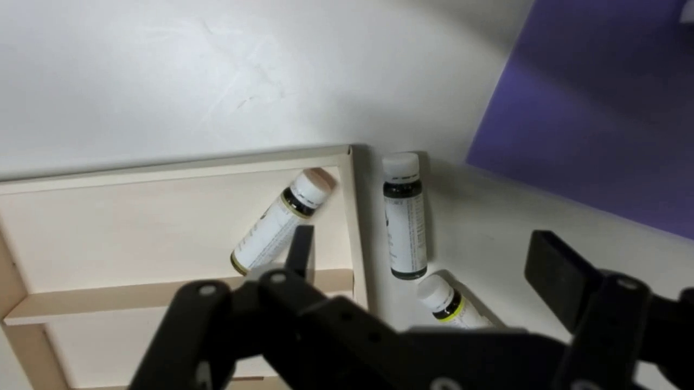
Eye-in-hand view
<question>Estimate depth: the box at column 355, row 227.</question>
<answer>Around 24.1 centimetres.</answer>
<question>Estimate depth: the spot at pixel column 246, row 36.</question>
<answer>Around 22.9 centimetres.</answer>
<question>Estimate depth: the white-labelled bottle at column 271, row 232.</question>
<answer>Around 24.3 centimetres.</answer>
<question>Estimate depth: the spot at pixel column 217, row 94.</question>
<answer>Around 24.1 centimetres.</answer>
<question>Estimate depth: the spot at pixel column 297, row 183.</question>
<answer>Around 23.7 centimetres.</answer>
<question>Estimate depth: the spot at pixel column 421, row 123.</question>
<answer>Around 24.2 centimetres.</answer>
